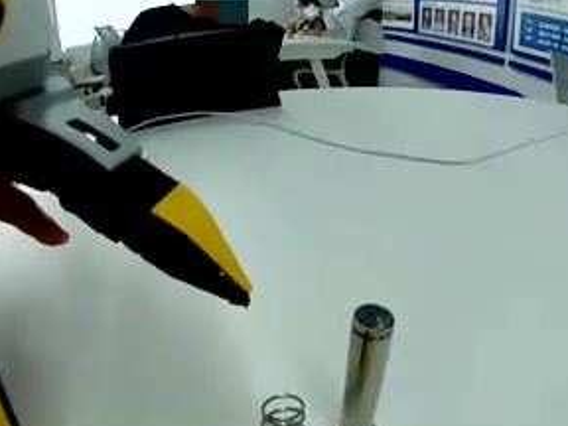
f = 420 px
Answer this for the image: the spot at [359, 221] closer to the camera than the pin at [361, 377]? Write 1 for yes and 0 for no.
0
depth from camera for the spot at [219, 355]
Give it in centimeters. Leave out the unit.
16.8
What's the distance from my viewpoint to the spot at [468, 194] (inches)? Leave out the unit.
12.5
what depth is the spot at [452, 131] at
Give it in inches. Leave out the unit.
19.3
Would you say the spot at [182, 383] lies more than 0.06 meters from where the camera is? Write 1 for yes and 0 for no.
1
